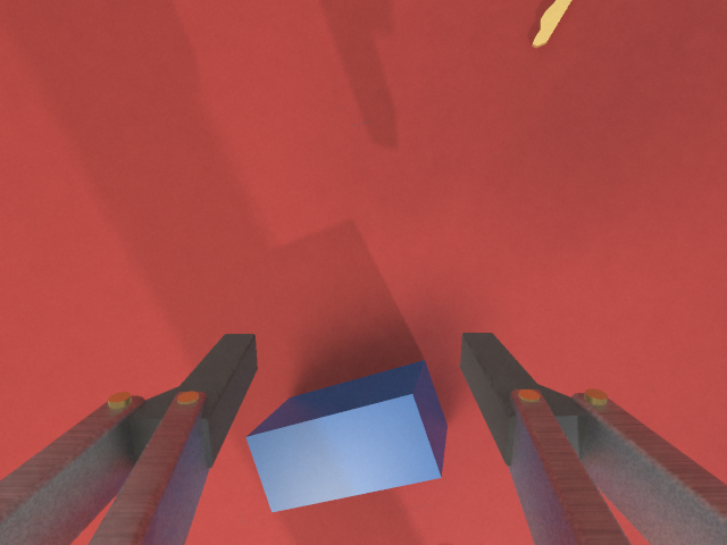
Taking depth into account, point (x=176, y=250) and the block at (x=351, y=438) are 5.3 in apart.
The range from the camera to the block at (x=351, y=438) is 6.6 in.
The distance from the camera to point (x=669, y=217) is 6.9 in.
